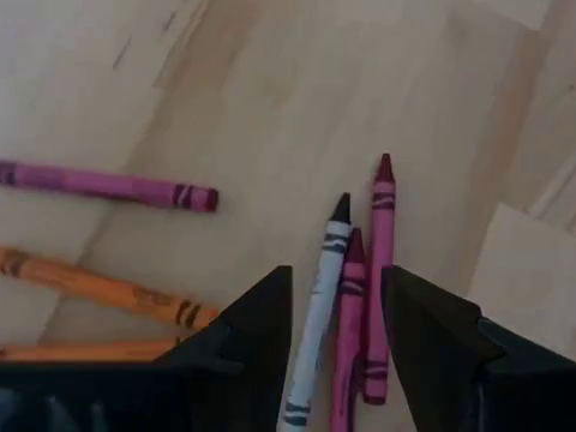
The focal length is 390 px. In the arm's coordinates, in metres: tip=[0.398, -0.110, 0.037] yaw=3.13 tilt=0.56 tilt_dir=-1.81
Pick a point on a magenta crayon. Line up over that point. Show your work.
Magenta crayon: at (18, 174)
Where the gripper would land: (324, 289)
Offset right in the image ≈ -0.108 m
Offset up in the image ≈ 0.039 m
Image right, in the arm's axes = (cos(yaw), sin(yaw)) = (cos(3.13), sin(3.13)) = (-1.000, 0.012)
Image up, in the arm's axes = (-sin(yaw), cos(yaw)) = (-0.012, -1.000)
Move = offset right * image right + offset up * image up = -0.108 * (-1.000, 0.012) + 0.039 * (-0.012, -1.000) = (0.108, -0.040) m
Goal = tip + move = (0.398, -0.110) + (0.108, -0.040) = (0.506, -0.150) m
Length of the move = sqrt(0.108^2 + (-0.040)^2) = 0.115 m
Lined up before the move (within 0.02 m)? 0.115 >= 0.02, so no
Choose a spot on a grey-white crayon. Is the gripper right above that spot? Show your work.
Grey-white crayon: at (337, 227)
Where the gripper would land: (324, 289)
Offset right in the image ≈ 0.005 m
Offset up in the image ≈ 0.022 m
Image right, in the arm's axes = (cos(yaw), sin(yaw)) = (cos(3.13), sin(3.13)) = (-1.000, 0.012)
Image up, in the arm's axes = (-sin(yaw), cos(yaw)) = (-0.012, -1.000)
Move = offset right * image right + offset up * image up = 0.005 * (-1.000, 0.012) + 0.022 * (-0.012, -1.000) = (-0.005, -0.022) m
Goal = tip + move = (0.398, -0.110) + (-0.005, -0.022) = (0.393, -0.132) m
Length of the move = sqrt((-0.005)^2 + (-0.022)^2) = 0.023 m
Lined up (within 0.02 m)? 0.023 >= 0.02, so no
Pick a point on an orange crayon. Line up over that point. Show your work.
Orange crayon: at (121, 294)
Where the gripper would land: (324, 289)
Offset right in the image ≈ -0.070 m
Offset up in the image ≈ -0.002 m
Image right, in the arm's axes = (cos(yaw), sin(yaw)) = (cos(3.13), sin(3.13)) = (-1.000, 0.012)
Image up, in the arm's axes = (-sin(yaw), cos(yaw)) = (-0.012, -1.000)
Move = offset right * image right + offset up * image up = -0.070 * (-1.000, 0.012) + (-0.002) * (-0.012, -1.000) = (0.070, 0.001) m
Goal = tip + move = (0.398, -0.110) + (0.070, 0.001) = (0.468, -0.109) m
Length of the move = sqrt(0.070^2 + 0.001^2) = 0.070 m
Lined up before the move (within 0.02 m)? 0.070 >= 0.02, so no
